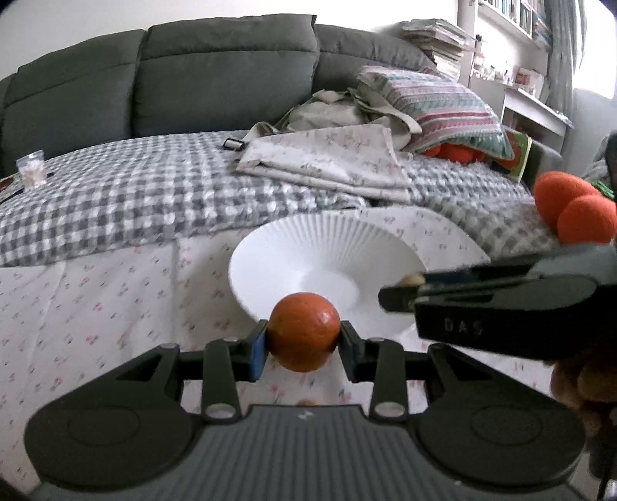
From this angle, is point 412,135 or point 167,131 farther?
point 167,131

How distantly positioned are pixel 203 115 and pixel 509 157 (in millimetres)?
897

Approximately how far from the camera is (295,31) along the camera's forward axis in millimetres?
737

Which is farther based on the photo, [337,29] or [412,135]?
[337,29]

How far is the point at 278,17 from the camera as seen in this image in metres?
0.726

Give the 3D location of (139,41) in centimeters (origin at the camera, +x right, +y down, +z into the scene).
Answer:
(-56.7, -74.5, 64.7)

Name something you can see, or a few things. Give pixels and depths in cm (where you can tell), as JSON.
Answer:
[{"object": "kiwi", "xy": [412, 278]}, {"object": "white ribbed bowl", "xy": [327, 246], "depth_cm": 36.7}]

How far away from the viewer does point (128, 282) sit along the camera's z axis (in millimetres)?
309

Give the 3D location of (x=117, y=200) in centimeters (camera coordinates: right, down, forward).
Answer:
(-28.7, -8.9, 36.7)

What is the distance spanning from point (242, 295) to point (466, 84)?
1.637 meters

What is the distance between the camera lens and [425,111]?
57.8cm

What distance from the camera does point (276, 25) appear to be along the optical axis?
71.7 cm

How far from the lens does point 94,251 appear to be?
0.340 m

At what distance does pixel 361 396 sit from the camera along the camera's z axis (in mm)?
221

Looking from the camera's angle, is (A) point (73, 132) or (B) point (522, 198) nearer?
(B) point (522, 198)

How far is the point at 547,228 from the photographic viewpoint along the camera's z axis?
364mm

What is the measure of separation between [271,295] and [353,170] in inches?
12.77

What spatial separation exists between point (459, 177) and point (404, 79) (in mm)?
309
